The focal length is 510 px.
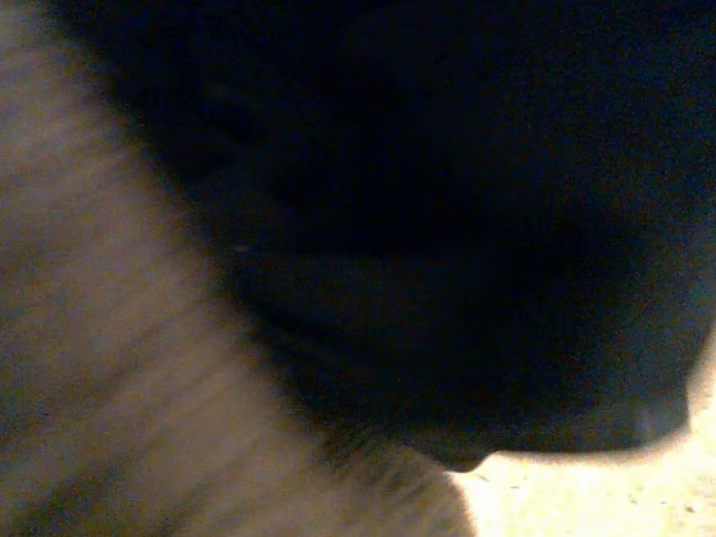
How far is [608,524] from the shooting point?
47.8cm

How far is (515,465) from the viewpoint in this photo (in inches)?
19.29

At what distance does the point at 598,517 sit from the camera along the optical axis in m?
0.480

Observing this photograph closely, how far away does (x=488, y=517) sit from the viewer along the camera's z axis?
0.487 metres

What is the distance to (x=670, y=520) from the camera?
0.474 metres

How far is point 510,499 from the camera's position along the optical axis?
0.487m

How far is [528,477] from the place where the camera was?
0.487 m

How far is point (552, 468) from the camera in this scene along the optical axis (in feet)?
1.595
